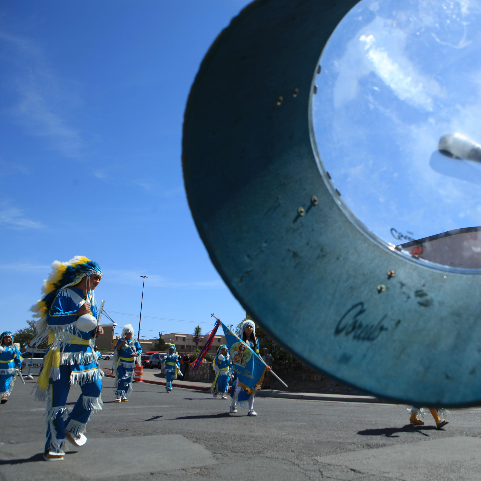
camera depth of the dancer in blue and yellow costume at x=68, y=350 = 4.61 m.
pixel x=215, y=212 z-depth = 2.14 m.
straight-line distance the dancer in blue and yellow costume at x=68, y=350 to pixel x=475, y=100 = 3.90 m.
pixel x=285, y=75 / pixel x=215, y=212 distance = 0.59 m.
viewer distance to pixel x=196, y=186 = 2.12 m.
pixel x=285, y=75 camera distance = 2.20 m.
